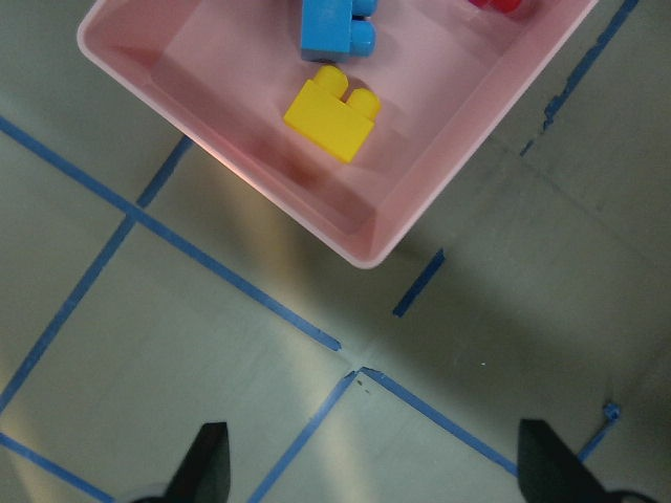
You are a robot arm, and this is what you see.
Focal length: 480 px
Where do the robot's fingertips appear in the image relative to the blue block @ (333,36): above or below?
The robot's fingertips appear below the blue block @ (333,36) in the image.
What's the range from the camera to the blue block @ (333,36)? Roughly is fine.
It's 369 millimeters away.
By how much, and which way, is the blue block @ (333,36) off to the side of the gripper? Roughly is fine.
My estimate is 16 millimeters left.
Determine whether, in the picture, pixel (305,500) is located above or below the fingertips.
In the picture, pixel (305,500) is below the fingertips.
